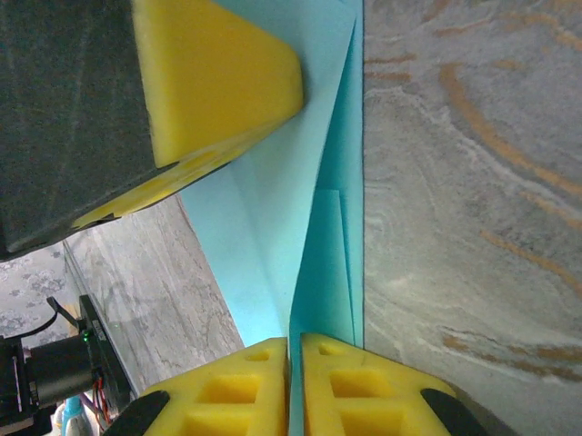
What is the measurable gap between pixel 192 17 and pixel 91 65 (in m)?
0.020

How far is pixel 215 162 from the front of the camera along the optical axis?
0.095m

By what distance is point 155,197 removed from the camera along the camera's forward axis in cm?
10.2

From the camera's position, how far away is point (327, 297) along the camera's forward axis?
91 millimetres

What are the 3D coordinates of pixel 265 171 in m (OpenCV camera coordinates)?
(-0.008, -0.014, 0.103)

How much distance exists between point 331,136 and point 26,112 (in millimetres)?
60

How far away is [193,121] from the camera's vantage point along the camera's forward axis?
0.216 ft

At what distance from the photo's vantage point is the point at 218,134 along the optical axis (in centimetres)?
7.0

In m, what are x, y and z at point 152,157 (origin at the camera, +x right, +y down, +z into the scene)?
(-0.026, -0.011, 0.065)

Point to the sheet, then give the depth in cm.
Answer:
(274, 219), 10.5 cm

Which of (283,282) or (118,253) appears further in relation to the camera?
(118,253)

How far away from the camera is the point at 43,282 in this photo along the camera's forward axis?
623 millimetres

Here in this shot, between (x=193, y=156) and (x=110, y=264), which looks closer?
(x=193, y=156)

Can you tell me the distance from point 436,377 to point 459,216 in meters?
0.033

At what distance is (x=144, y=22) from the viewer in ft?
0.198

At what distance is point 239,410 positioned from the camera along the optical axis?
59 millimetres

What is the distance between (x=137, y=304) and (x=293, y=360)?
0.202 metres

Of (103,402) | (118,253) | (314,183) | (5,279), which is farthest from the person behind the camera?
(5,279)
